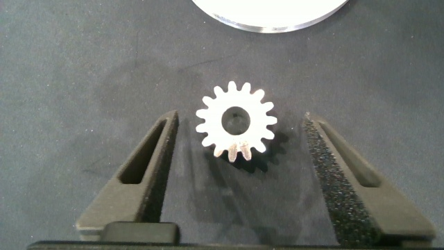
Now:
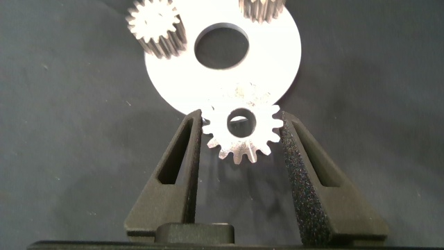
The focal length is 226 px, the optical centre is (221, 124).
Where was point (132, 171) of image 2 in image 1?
[143, 83]
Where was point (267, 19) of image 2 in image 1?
out of view
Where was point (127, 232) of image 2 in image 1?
on the gripper
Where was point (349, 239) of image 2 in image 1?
on the gripper
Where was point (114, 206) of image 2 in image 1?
[117, 124]
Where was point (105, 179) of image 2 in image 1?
[108, 90]
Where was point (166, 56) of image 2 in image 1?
out of view
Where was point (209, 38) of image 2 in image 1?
out of view
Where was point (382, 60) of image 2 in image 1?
out of view
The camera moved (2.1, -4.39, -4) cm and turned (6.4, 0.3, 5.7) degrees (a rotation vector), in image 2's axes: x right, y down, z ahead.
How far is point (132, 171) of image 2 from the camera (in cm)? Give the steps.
Match in image 1: (143, 83)
Lens distortion: small
With the camera's turn undone = (143, 83) rotated by (-6.4, -0.3, -5.7) degrees = (140, 116)
Shift in y = 116 - 171 = -55 px
Pixels from centre = 116 - 124 = -8 px
Depth = (focal length * move down - pixels from centre * move ahead) / shift = (226 * (-4.39) - (-8) * (-4)) / (-55) = (-992.14 - 32) / (-55) = -1024.14 / (-55) = 18.6 cm
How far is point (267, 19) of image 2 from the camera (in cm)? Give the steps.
Match in image 1: out of view, so can't triangulate
Estimated depth ~ 19.7 cm
